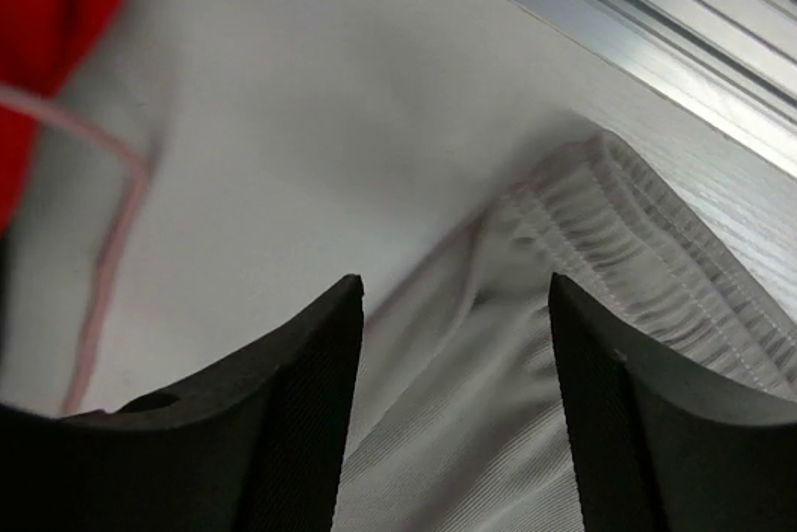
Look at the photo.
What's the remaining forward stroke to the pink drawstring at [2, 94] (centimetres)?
Estimated 2.3 cm.

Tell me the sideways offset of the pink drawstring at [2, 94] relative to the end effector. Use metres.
0.100 m left, more or less.

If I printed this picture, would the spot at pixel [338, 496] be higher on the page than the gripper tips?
No.

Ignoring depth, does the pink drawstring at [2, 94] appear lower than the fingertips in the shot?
No.

